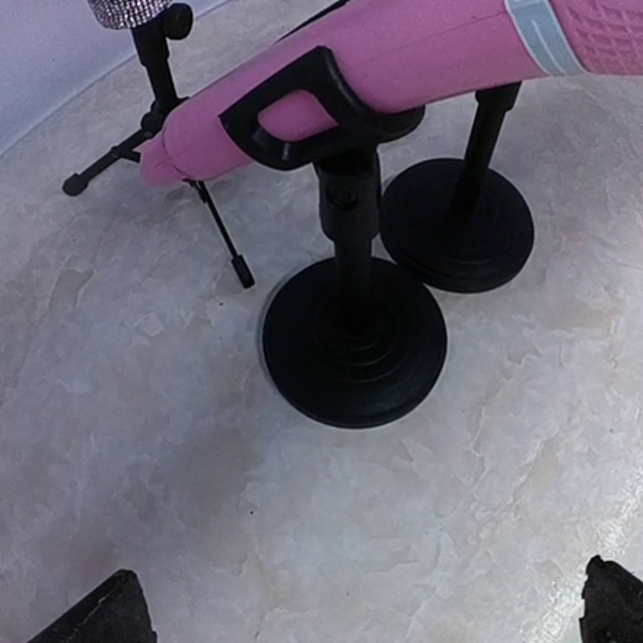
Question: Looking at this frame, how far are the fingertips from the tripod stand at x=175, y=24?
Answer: 28.2 cm

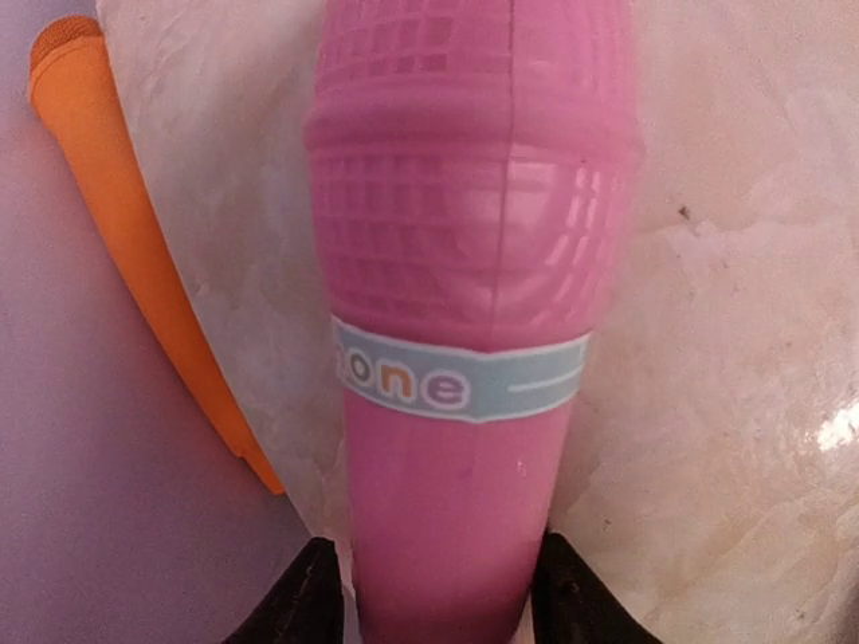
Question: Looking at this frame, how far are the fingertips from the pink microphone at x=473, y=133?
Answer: 8.4 cm

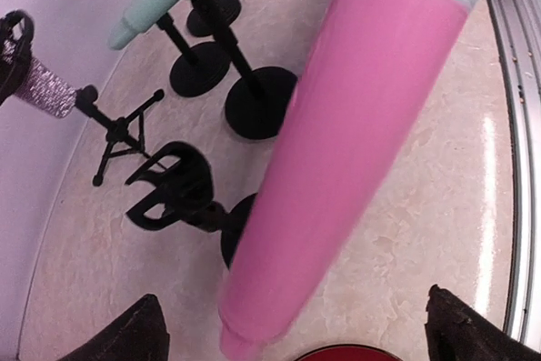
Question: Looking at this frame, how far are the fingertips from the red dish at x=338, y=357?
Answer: 22.6 cm

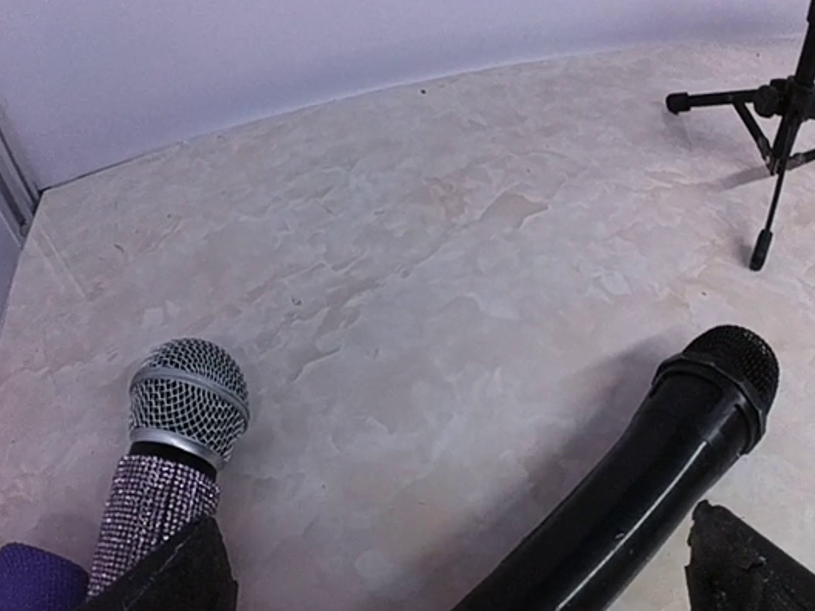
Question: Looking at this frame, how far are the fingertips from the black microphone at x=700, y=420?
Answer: 11.1 cm

